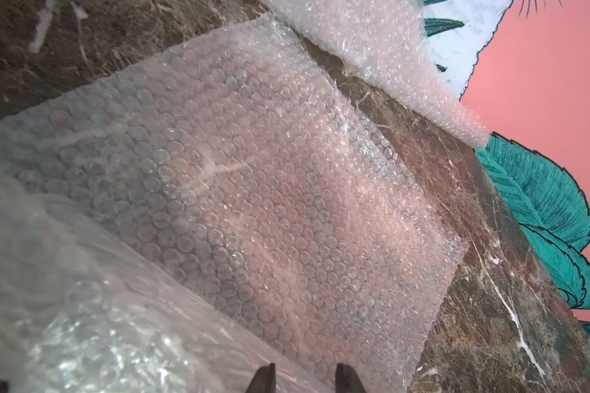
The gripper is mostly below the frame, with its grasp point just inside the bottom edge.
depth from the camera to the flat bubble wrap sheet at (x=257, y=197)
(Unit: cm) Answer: Maybe 19.3 cm.
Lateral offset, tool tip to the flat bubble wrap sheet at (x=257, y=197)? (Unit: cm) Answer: Roughly 3.5 cm to the left.
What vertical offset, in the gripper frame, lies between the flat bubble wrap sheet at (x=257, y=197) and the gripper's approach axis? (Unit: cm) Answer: Jog 2.5 cm up.
